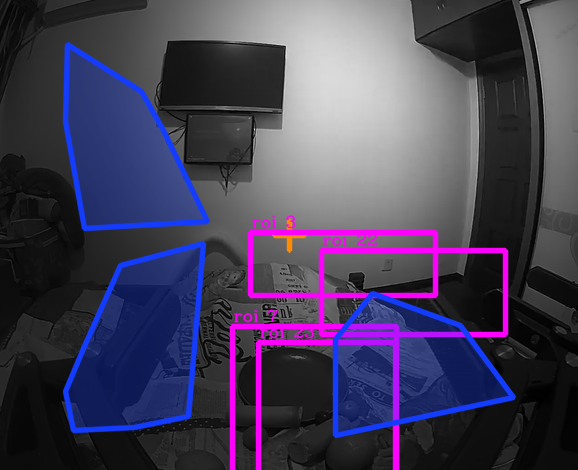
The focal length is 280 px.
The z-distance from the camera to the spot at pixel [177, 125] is 5 feet.
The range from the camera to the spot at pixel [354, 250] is 6 feet.
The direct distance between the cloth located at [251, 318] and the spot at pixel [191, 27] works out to 6 feet.
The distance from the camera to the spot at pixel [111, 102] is 4 feet.
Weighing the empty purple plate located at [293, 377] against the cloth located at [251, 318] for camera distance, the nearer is the empty purple plate.
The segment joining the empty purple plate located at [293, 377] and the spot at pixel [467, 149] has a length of 8 feet.
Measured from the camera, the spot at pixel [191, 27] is 4 feet away.
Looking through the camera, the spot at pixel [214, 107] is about 5 feet away.
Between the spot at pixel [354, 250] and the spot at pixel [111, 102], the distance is 6 feet.
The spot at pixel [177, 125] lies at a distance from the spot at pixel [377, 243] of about 5 feet.
